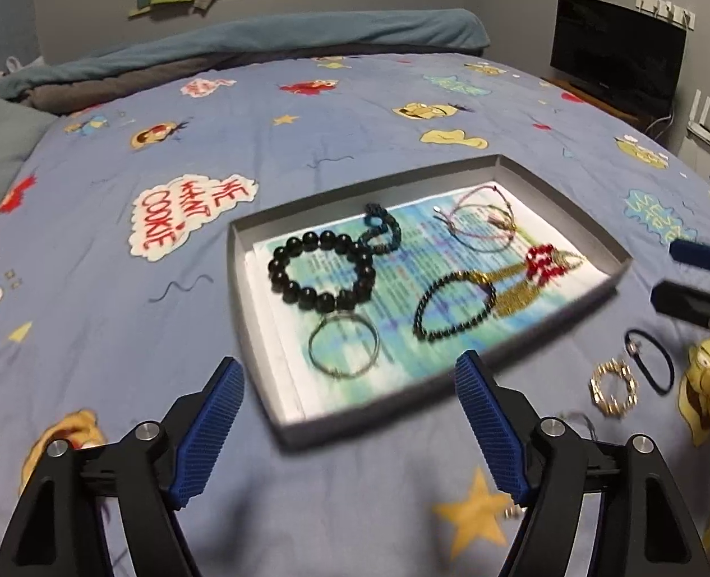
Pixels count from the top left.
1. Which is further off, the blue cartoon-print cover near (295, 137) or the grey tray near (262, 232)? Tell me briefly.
The blue cartoon-print cover, by depth.
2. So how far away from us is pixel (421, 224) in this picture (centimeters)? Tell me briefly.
Close to 31.1cm.
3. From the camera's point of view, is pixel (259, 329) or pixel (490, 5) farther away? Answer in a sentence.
The more distant is pixel (490, 5).
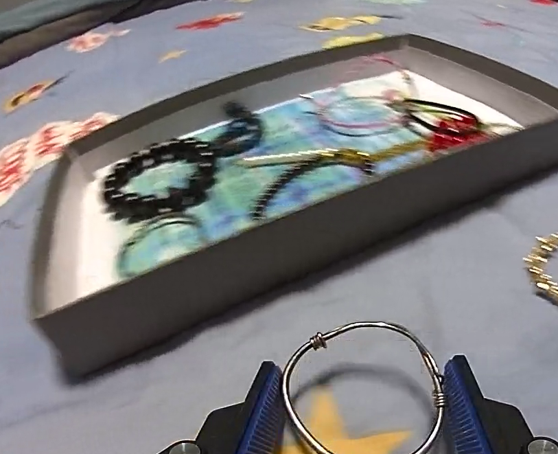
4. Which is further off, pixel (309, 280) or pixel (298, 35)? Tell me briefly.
Pixel (298, 35), by depth.
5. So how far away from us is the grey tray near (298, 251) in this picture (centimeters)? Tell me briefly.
Close to 16.3cm.
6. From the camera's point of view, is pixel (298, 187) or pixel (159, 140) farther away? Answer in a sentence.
The more distant is pixel (159, 140).
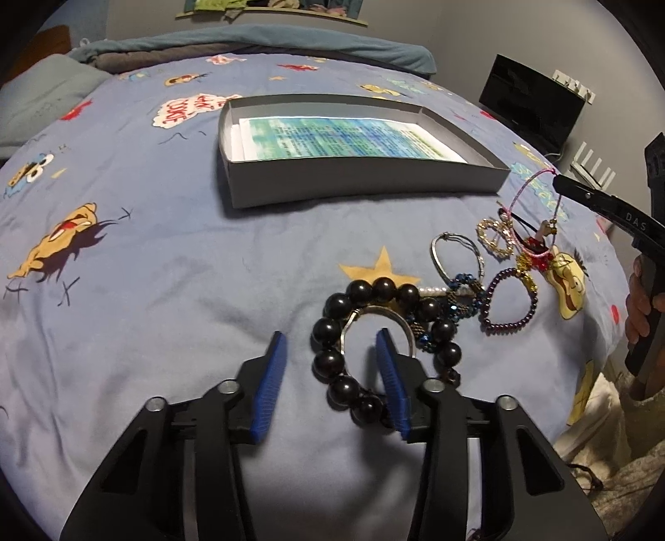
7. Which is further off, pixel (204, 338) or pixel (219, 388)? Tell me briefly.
Pixel (204, 338), by depth.
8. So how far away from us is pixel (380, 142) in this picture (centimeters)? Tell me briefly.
Close to 27.2cm.
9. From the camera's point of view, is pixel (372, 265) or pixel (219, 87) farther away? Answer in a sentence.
The more distant is pixel (219, 87).
